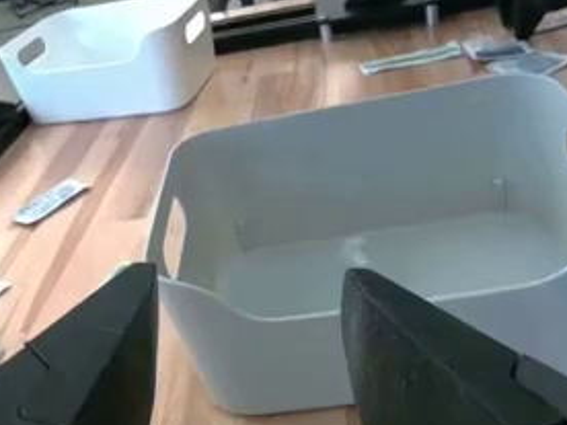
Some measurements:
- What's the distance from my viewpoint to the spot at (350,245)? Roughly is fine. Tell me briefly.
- Somewhere near 39 cm.
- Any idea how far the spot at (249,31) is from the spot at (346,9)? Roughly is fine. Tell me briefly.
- Straight line: 11 cm.
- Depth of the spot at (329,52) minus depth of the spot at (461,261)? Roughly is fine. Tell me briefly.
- That's about 32 cm.
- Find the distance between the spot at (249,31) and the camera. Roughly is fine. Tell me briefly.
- Estimated at 75 cm.
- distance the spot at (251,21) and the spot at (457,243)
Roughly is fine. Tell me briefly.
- ~50 cm
